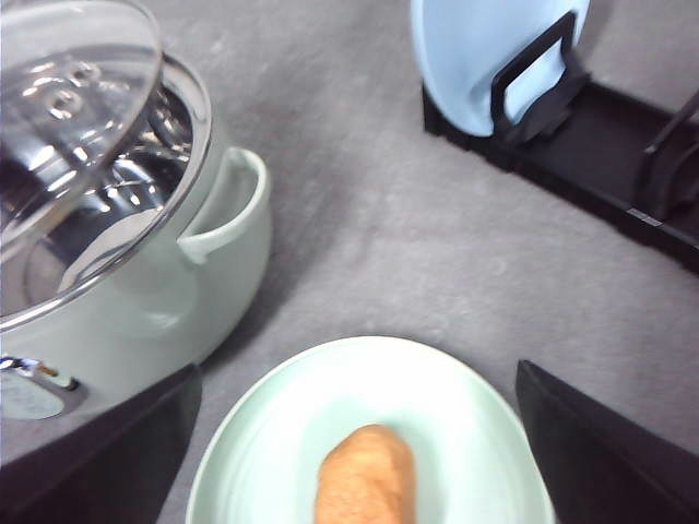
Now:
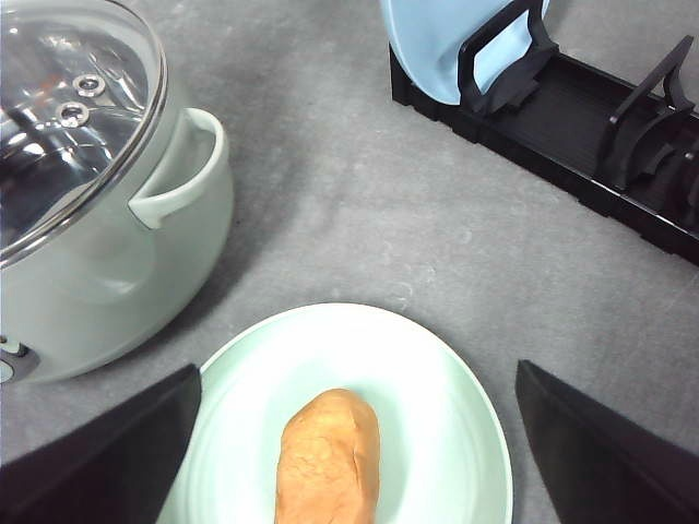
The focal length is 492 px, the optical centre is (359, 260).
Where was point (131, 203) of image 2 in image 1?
[179, 241]
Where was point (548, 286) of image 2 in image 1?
[587, 318]
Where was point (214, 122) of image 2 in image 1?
[257, 162]
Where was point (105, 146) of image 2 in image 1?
[150, 184]
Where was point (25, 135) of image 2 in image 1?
[75, 173]
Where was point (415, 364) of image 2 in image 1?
[451, 398]
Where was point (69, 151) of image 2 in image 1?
[115, 188]
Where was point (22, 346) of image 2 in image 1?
[73, 380]
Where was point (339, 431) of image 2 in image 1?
[375, 469]
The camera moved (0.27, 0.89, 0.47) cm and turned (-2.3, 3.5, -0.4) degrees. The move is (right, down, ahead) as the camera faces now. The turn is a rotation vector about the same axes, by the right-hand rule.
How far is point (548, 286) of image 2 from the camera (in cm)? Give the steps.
In image 1: (587, 318)
Lens distortion: small
With the camera's turn undone = (587, 318) rotated by (2.3, -3.5, 0.4) degrees = (550, 298)
Shift in y = 298 - 286 = 12 px
Pixels from centre = 298 - 260 = 38 px
Depth = (focal length * move down - pixels from centre * move ahead) / shift = (492 * 0.89 - 38 * 0.47) / 12 = (437.88 - 17.86) / 12 = 420.02 / 12 = 35.0 cm
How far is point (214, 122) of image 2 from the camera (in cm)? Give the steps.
In image 1: (257, 162)
Lens distortion: small
With the camera's turn undone = (257, 162) rotated by (2.3, -3.5, 0.4) degrees = (225, 139)
Shift in y = 139 - 122 = 17 px
Pixels from centre = 139 - 260 = -121 px
Depth = (focal length * move down - pixels from centre * move ahead) / shift = (492 * 0.89 - (-121) * 0.47) / 17 = (437.88 - (-56.87)) / 17 = 494.75 / 17 = 29.1 cm
